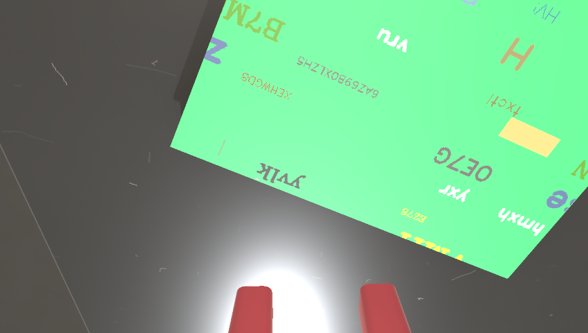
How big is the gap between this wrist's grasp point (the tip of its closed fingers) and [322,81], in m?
0.075

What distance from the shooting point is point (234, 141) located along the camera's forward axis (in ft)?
0.609

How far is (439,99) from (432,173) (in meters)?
0.029

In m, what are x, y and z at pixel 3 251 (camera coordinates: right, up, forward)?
(-0.604, -0.176, 1.103)

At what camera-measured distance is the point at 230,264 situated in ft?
0.747

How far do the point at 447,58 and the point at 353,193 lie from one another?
2.29 inches

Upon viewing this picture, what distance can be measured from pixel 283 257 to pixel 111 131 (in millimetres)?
87

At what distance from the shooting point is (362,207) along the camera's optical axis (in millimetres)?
199

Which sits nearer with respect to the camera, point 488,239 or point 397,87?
point 397,87

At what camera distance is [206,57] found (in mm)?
171

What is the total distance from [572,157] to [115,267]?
0.186m

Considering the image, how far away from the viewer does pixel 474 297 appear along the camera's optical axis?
0.235 meters

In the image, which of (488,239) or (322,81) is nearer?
(322,81)

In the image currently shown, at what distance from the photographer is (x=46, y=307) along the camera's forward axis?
46.46 inches

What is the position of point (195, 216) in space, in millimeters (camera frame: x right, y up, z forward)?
(-40, -20, 216)

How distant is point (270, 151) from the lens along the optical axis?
0.187 metres

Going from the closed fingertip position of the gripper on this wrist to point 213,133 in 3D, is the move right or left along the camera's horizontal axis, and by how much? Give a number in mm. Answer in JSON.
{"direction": "left", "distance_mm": 33}

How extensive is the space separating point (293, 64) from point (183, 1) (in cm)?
4.2

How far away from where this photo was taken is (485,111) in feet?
0.585

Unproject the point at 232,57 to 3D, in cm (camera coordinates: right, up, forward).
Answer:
(-2.0, 3.5, 17.1)

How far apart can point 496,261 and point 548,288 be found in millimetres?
40

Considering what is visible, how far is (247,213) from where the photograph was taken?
0.214 m

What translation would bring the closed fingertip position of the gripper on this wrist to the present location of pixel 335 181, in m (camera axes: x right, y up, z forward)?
(0.010, 0.028, 0.063)
